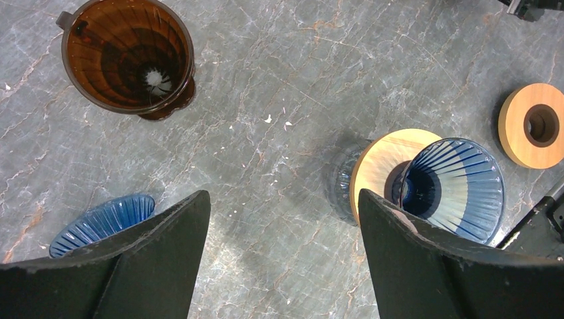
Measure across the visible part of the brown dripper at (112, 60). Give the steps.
Physical size ≈ 10.5 cm
Opposite edges: (62, 60), (193, 60)
Apparent size = 193 - 62 = 131 px
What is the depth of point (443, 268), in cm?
6.8
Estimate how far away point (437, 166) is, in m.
0.265
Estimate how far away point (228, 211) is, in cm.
34.3
